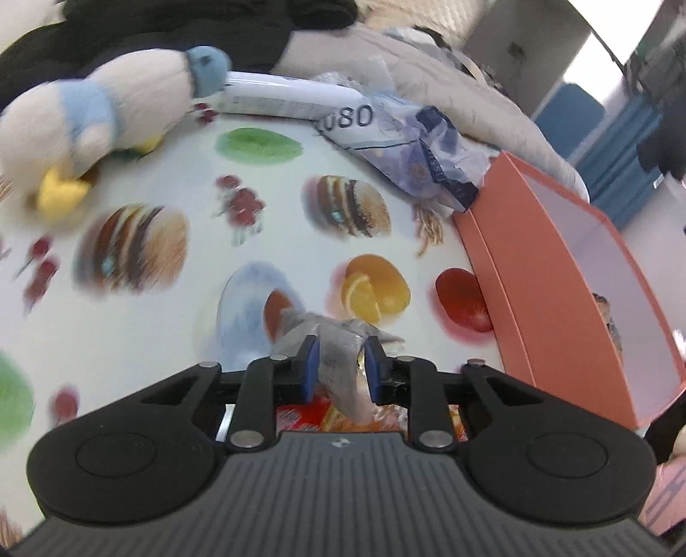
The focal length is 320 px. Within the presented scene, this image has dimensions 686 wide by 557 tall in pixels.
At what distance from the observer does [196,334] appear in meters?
0.20

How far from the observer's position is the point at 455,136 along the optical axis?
37.0cm

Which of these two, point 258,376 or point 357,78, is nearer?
point 258,376

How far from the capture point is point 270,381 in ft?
0.28

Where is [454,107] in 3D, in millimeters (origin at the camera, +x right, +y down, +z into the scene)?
(242, -349, 602)

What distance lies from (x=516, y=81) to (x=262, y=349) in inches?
88.21

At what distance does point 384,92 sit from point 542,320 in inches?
16.34

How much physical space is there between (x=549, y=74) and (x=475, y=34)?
1.691 ft

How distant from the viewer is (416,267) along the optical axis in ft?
1.06

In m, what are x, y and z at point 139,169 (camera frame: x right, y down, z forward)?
(-0.208, -0.102, 0.269)

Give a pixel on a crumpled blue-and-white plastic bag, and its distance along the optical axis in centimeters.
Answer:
(411, 142), 35.0 centimeters

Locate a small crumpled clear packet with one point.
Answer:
[338, 342]

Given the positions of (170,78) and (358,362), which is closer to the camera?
(358,362)

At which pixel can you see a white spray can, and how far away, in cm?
(282, 97), 37.0 cm

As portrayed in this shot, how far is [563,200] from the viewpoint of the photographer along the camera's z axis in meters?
0.40

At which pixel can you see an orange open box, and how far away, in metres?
[557, 274], 0.243 metres

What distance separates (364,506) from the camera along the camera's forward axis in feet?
0.14

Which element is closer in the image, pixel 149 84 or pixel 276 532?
pixel 276 532

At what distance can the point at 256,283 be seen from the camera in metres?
0.25

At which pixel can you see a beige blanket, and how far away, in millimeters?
(463, 99), 628 millimeters

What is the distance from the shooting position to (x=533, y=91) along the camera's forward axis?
58.98 inches

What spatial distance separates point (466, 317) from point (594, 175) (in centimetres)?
238.4
